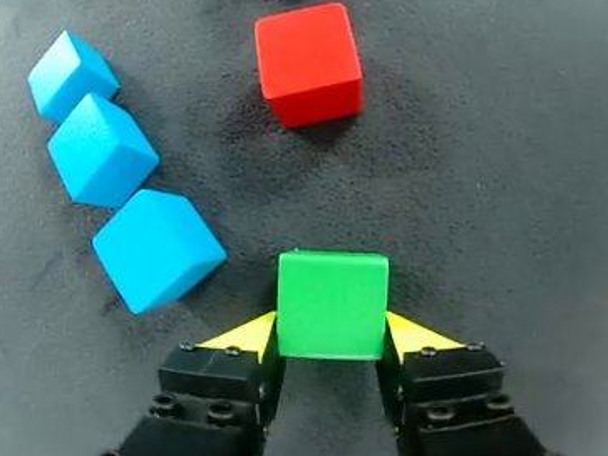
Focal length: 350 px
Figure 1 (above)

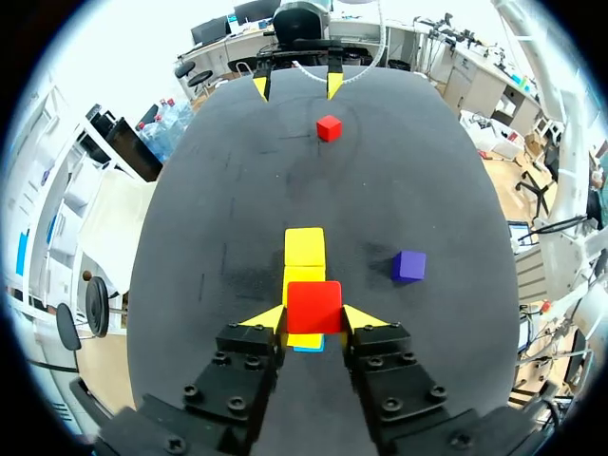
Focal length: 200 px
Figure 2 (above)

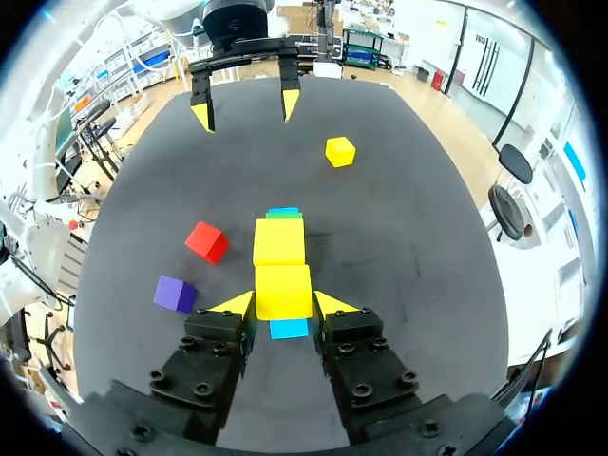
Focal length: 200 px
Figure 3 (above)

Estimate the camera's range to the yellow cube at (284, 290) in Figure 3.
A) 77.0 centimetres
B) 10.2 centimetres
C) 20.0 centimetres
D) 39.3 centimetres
B
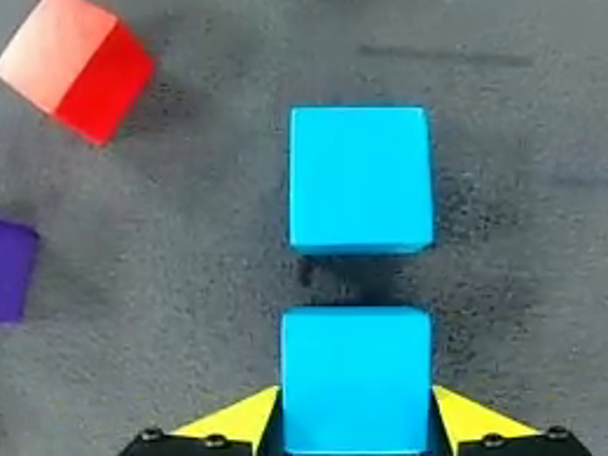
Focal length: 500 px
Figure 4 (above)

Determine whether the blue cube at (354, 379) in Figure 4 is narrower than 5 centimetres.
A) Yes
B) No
A
